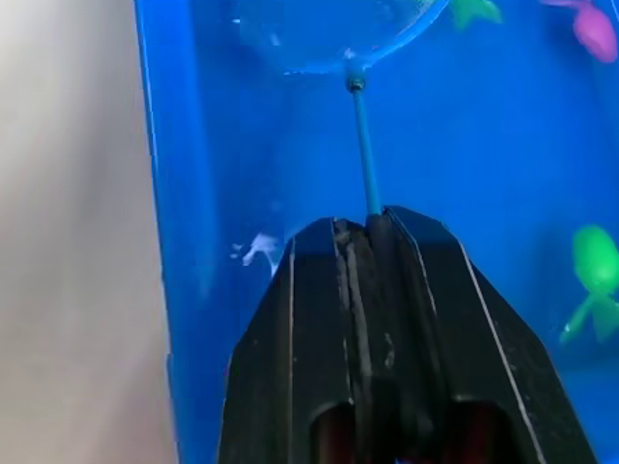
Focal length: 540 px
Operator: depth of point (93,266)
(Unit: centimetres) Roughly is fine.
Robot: 16 centimetres
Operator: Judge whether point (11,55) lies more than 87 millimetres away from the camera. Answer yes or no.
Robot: Yes
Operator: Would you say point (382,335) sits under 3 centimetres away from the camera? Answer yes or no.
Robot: No
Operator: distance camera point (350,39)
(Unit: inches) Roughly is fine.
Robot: 6 inches
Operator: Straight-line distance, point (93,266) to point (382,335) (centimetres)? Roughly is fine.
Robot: 12 centimetres
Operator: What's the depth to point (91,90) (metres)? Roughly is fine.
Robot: 0.17 metres
